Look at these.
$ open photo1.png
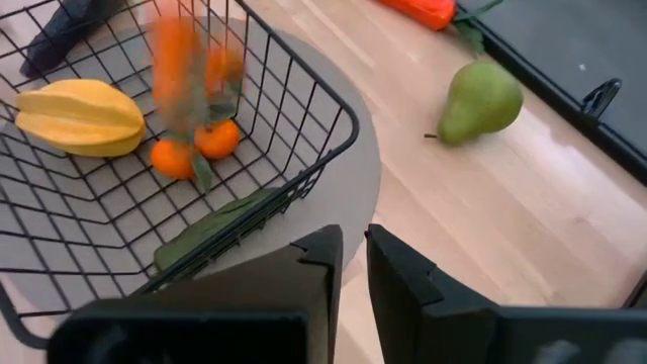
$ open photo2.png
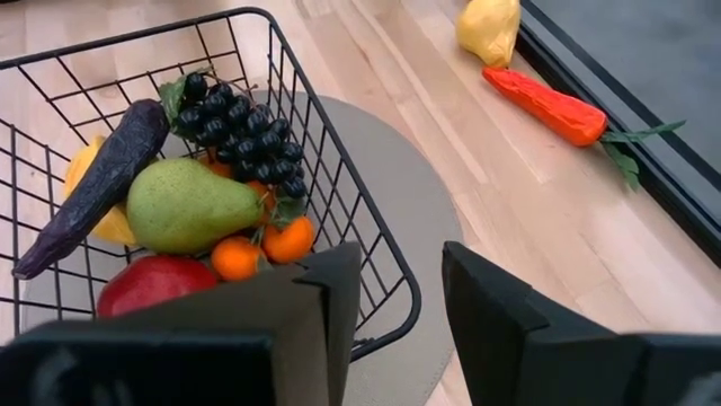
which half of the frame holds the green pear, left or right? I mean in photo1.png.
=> right
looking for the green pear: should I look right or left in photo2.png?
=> left
